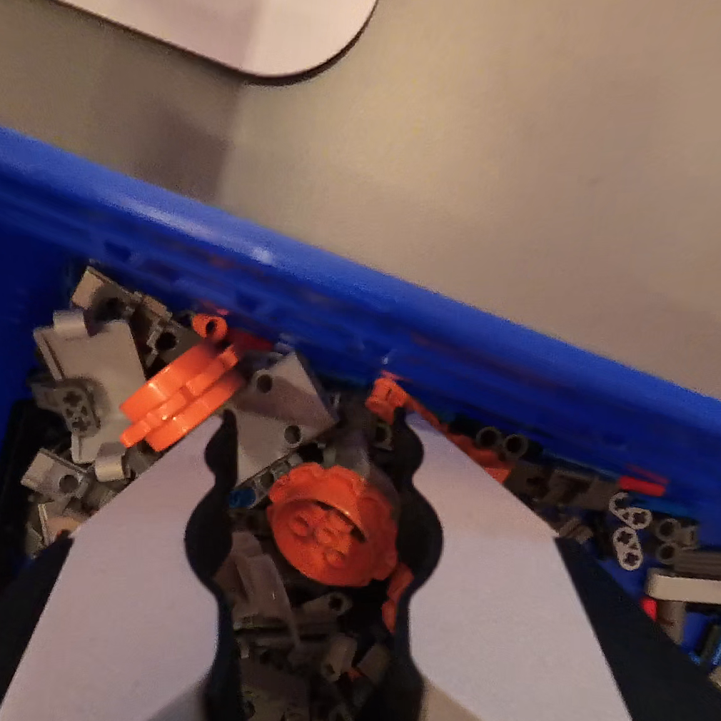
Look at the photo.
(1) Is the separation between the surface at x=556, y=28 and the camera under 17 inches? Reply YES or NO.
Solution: YES
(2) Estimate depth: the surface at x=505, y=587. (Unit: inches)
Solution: 3.1
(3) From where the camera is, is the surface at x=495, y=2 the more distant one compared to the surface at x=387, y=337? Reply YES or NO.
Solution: YES
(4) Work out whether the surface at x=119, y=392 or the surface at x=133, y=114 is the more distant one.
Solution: surface at x=133, y=114
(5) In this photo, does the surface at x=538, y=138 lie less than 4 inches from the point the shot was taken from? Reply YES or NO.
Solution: NO
